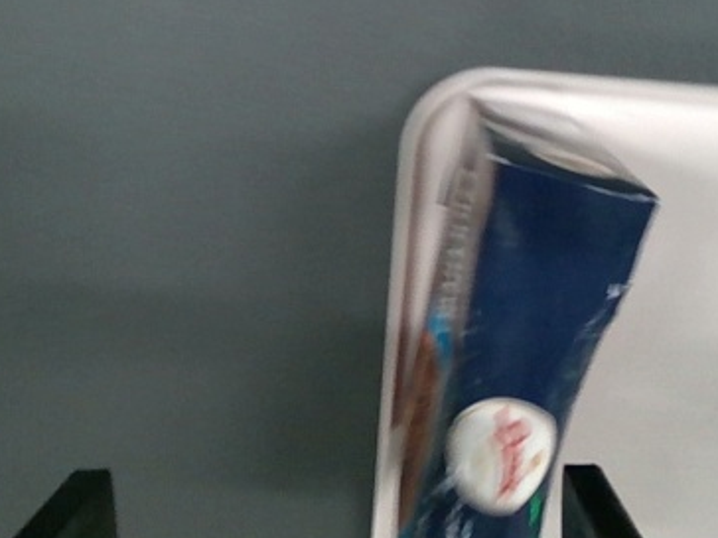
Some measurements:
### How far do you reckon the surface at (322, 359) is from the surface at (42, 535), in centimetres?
about 19 centimetres

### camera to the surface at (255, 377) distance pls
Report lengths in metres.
about 0.32 metres

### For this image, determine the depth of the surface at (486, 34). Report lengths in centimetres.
about 27 centimetres

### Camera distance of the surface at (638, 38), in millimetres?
about 266 millimetres

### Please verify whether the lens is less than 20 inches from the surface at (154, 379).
yes

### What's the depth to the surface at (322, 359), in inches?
about 12 inches

